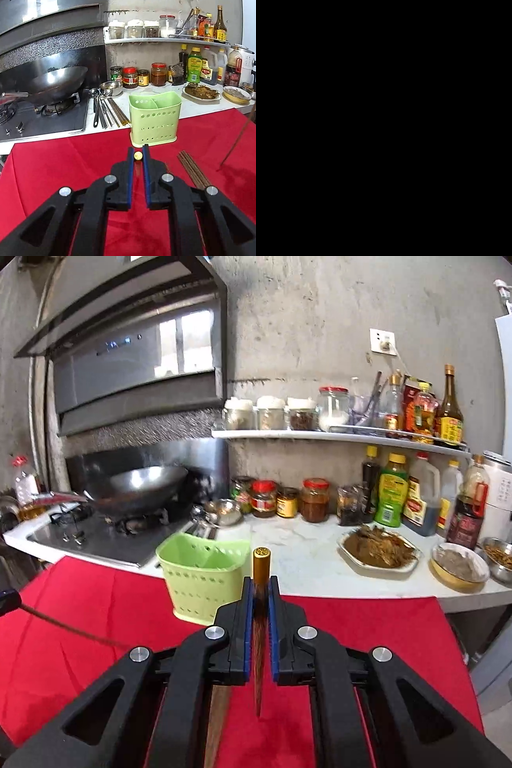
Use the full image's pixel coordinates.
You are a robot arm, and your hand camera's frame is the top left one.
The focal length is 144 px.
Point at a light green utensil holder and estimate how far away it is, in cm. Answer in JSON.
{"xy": [154, 120], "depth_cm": 37.9}
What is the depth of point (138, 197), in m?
0.285
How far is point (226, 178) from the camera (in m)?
0.298
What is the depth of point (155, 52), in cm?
80.8
